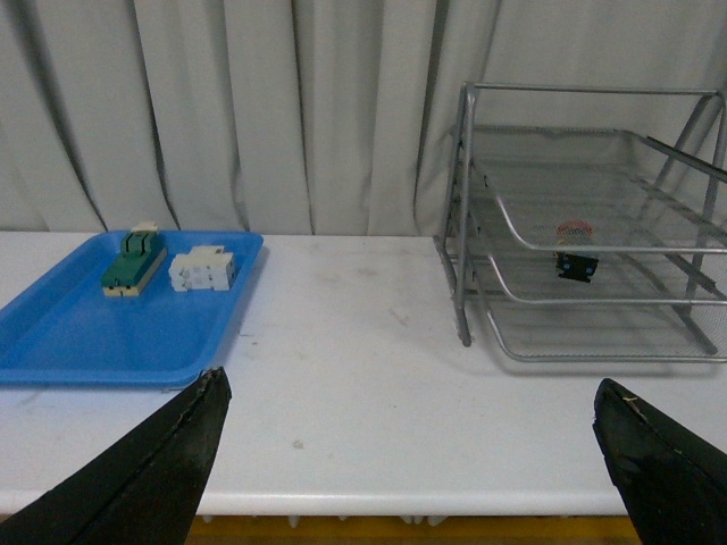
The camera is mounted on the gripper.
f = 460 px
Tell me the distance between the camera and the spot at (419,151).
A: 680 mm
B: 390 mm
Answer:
A
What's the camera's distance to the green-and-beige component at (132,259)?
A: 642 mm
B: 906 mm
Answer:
A
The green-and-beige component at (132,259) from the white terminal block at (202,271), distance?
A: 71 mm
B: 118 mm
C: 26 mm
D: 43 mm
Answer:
B
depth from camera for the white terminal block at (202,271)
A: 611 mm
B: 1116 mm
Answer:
A
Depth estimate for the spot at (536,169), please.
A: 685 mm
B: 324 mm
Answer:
A
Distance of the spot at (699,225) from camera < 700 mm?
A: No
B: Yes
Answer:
B
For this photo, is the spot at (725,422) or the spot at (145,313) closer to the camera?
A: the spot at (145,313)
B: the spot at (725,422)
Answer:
B
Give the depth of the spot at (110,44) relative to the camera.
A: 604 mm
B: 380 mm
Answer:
A
